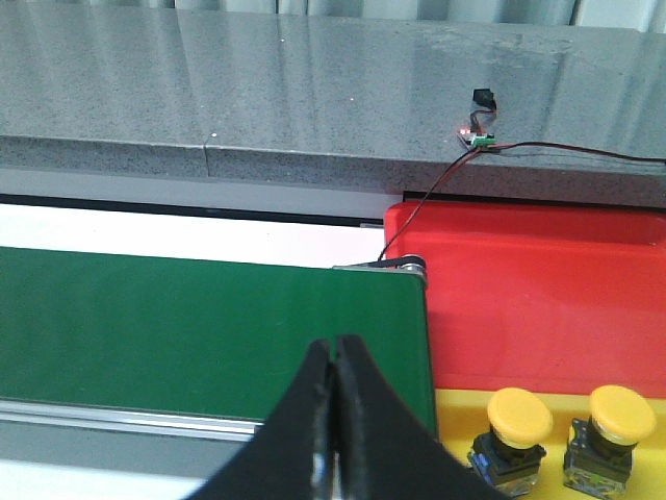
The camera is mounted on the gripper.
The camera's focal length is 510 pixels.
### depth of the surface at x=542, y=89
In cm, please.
Somewhere near 72.2cm.

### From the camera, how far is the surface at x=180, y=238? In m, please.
Maybe 0.580m.

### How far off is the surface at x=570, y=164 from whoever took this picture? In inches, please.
21.0in or so.

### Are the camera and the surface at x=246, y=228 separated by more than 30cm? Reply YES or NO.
YES

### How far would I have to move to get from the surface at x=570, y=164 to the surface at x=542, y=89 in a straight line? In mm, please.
The distance is about 234mm.

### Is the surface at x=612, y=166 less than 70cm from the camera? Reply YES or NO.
YES

